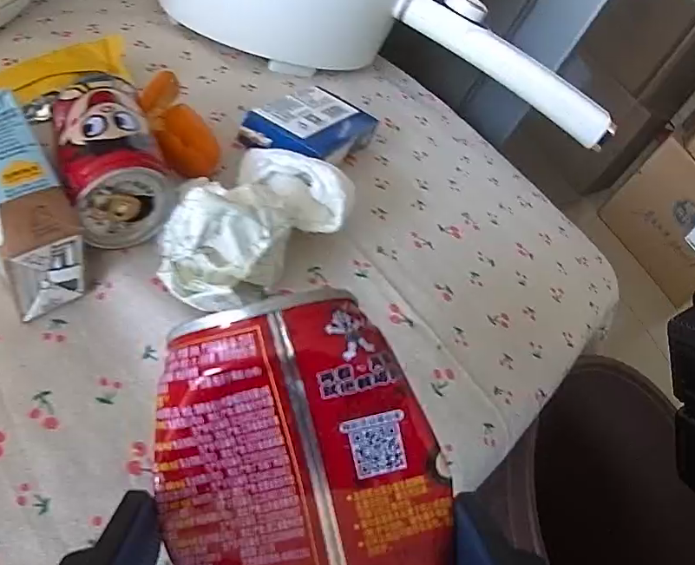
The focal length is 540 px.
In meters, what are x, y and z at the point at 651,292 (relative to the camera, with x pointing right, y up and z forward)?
(0.744, 0.004, 1.159)

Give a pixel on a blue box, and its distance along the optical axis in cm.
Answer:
(311, 121), 34.1 cm

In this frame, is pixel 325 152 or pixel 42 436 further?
pixel 325 152

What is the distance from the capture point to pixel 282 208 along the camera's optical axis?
0.783ft

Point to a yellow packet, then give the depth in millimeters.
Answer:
(64, 69), 283 millimeters

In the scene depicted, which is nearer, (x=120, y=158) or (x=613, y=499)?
(x=120, y=158)

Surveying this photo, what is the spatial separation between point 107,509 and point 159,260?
11.9 cm

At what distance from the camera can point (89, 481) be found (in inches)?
7.06

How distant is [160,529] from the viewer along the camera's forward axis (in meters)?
0.10

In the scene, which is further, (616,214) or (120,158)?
(616,214)

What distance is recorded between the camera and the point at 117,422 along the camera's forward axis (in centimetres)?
20.0

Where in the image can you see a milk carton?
[16,195]

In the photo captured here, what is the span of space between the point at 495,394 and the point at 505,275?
4.25 inches

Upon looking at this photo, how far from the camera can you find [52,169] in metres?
0.21

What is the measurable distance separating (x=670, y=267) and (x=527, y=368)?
44.03 inches

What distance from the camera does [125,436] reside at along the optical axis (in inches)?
7.76

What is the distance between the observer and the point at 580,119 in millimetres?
416

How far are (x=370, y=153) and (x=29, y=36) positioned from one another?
28.8 cm

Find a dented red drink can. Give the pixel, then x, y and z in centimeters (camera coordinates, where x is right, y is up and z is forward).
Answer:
[303, 490], at (-0.8, -3.9, 9.6)

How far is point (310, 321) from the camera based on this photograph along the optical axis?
0.10m

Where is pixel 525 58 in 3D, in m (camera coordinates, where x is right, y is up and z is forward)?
(0.153, 0.196, 0.414)
